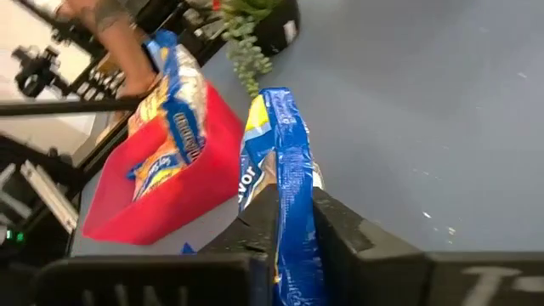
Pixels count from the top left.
Ranking the surface at (459, 146) and the surface at (104, 251) by distance from the camera, which comes out farther? Answer: The surface at (104, 251) lies farther out.
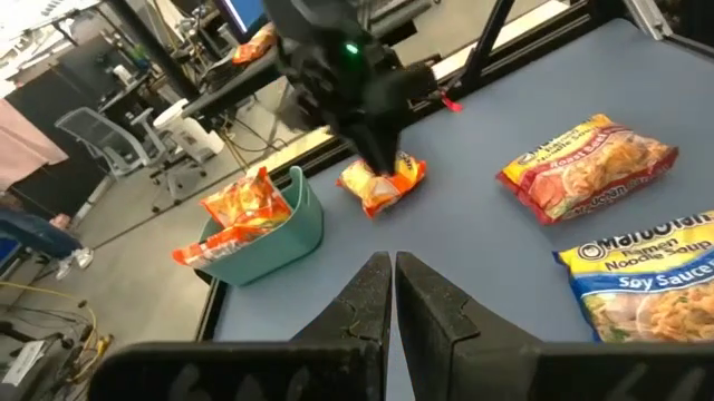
Ranking the surface at (71, 50) and the surface at (183, 254) by distance from the camera, which comes out farther? Answer: The surface at (71, 50) lies farther out.
